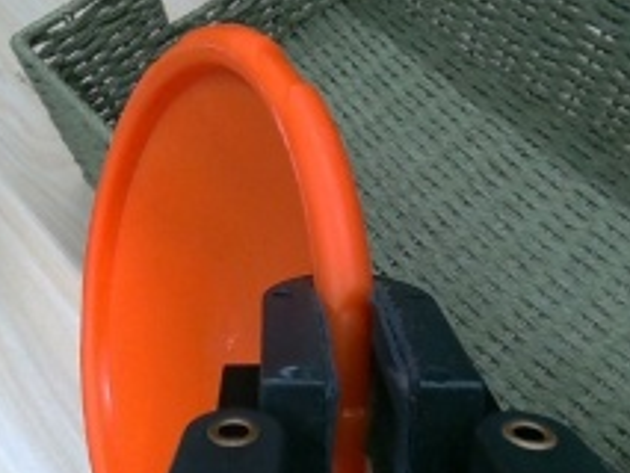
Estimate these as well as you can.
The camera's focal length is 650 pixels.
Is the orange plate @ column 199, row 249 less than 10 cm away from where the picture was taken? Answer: No
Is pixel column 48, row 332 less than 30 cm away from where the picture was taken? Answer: No
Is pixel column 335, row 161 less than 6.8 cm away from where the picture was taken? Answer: No
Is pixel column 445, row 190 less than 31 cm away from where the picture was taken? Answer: No
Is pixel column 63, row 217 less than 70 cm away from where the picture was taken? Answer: Yes
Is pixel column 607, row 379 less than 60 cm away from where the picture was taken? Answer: Yes
